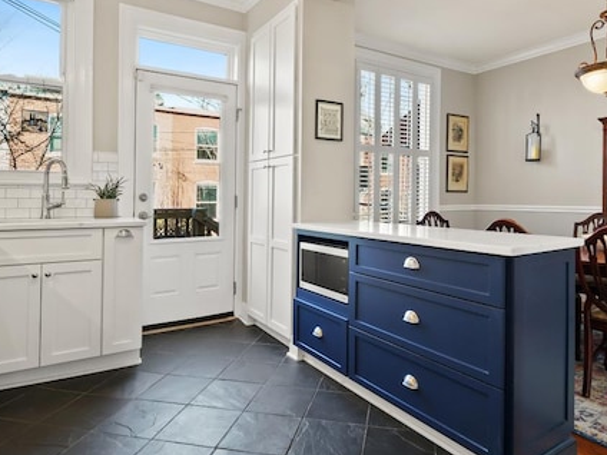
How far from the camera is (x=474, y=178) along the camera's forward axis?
5633 millimetres

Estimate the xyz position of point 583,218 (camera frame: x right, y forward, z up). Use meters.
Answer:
(3.00, 4.49, 0.10)

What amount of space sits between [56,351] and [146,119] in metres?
1.81

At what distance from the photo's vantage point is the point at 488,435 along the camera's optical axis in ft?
5.43

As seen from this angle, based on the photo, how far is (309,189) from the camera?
117 inches

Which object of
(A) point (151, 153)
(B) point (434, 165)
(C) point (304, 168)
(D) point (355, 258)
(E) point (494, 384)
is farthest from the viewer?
(B) point (434, 165)

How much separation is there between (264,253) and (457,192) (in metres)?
3.16

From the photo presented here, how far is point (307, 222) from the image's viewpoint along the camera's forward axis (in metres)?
2.97

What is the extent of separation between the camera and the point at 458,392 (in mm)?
1781

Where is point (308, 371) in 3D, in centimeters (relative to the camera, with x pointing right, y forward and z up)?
(4, 278, -90)

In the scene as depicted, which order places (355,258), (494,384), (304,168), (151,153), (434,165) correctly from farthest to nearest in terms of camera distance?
1. (434,165)
2. (151,153)
3. (304,168)
4. (355,258)
5. (494,384)

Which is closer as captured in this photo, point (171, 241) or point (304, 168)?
point (304, 168)

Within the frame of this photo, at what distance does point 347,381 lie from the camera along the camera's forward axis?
2.53 meters

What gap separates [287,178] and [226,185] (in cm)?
92

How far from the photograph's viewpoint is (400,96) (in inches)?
197

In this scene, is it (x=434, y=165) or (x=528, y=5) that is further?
(x=434, y=165)

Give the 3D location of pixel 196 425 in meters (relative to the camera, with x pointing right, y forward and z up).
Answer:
(-0.50, 2.13, -0.94)

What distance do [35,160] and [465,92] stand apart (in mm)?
4853

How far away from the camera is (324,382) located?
2.61 m

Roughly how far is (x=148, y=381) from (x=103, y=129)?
1.89 meters

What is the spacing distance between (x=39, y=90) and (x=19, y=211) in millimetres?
877

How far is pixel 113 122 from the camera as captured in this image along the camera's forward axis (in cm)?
335

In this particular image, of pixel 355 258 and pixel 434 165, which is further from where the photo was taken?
pixel 434 165
